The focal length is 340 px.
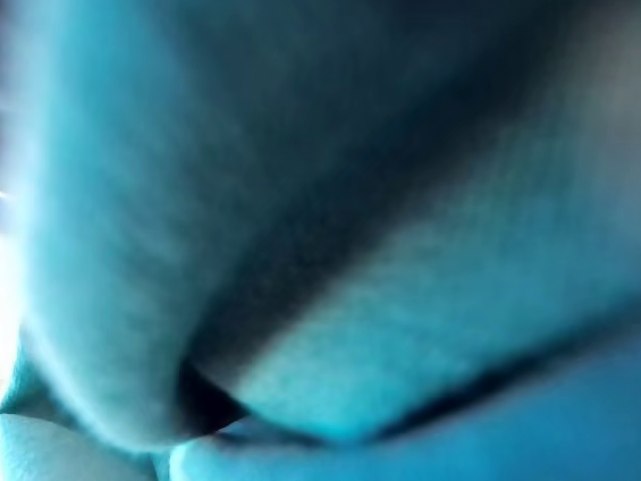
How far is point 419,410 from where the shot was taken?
0.216 feet

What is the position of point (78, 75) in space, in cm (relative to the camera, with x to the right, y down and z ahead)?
(-3.4, -2.3, 4.7)

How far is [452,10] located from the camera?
0.049m

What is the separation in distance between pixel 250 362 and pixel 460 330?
1.66 inches

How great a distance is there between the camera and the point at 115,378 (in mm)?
64

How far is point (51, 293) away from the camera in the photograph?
63 millimetres

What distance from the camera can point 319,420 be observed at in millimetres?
72

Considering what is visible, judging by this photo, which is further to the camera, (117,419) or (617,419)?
(117,419)

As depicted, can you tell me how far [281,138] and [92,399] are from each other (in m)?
0.063

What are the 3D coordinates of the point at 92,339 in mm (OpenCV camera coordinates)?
(-43, 19, 64)

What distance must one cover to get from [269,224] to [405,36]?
3.6 centimetres

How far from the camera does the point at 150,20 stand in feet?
0.144

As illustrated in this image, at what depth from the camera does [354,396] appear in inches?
2.71

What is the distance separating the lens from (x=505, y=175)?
5.7 centimetres

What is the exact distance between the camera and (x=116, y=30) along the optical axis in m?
0.044

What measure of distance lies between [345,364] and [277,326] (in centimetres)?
1.6

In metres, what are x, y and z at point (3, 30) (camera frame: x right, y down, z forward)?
(-0.075, -0.050, 0.079)

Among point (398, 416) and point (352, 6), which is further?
point (398, 416)

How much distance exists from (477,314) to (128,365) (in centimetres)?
6.7

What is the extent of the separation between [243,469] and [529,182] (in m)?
0.082
